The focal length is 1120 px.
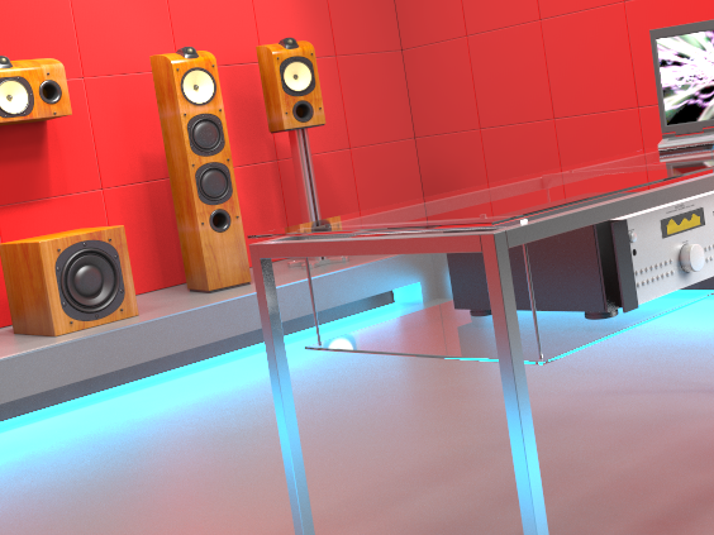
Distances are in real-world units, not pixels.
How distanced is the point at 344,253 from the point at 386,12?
4.69 m

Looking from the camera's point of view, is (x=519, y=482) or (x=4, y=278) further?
(x=4, y=278)

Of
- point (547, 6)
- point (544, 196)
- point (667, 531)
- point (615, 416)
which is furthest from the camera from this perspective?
point (547, 6)

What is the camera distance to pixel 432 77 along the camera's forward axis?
20.2 feet

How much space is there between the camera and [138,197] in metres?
5.15

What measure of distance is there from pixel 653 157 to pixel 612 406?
0.94 meters

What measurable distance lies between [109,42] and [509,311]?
393 centimetres

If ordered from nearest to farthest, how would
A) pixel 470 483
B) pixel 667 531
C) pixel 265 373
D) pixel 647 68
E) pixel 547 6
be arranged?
pixel 667 531, pixel 470 483, pixel 265 373, pixel 647 68, pixel 547 6

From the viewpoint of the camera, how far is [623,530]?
2.18 meters

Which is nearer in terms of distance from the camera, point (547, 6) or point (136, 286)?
point (136, 286)

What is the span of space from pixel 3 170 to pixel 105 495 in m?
2.17

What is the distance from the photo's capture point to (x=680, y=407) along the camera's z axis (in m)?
2.93

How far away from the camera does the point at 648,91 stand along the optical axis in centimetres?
516

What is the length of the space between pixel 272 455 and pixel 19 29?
257 centimetres

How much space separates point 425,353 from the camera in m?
1.75

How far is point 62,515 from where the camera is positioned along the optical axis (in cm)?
286

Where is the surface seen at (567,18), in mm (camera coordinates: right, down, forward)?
(1031, -1219, 5406)

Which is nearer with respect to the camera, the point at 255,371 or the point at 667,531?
the point at 667,531

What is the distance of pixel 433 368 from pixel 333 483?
1.14 metres

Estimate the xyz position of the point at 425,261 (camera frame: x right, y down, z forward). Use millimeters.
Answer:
(324, -31, 5260)

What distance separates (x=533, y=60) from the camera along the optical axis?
5606 millimetres

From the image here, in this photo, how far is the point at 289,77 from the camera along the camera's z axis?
200 inches

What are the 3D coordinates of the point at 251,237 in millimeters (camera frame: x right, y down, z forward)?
(-177, -52, 1891)
